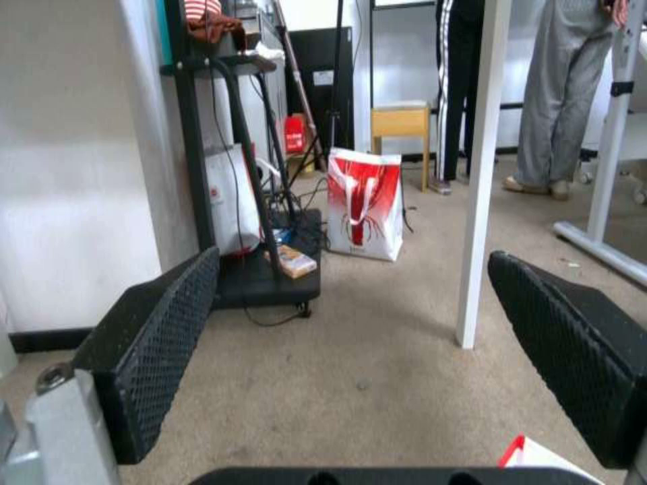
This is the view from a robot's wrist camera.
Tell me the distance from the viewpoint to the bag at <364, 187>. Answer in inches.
48.8in
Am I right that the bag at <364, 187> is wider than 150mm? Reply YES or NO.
YES
